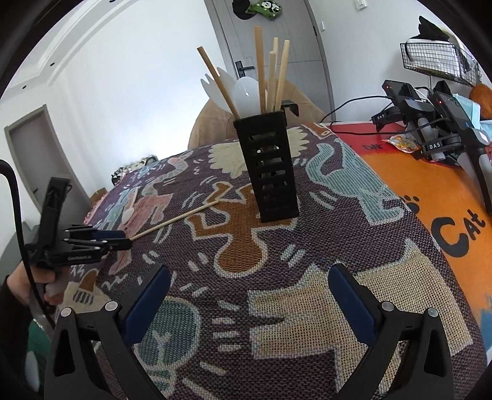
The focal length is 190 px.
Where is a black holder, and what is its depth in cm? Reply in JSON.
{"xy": [262, 135], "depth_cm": 16.3}
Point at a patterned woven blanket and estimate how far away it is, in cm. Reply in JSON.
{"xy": [250, 321], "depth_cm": 13.7}
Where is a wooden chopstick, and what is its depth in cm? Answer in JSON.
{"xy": [258, 53], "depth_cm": 11.2}
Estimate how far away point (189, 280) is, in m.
0.185
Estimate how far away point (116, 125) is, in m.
1.585
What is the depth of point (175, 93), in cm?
143.7
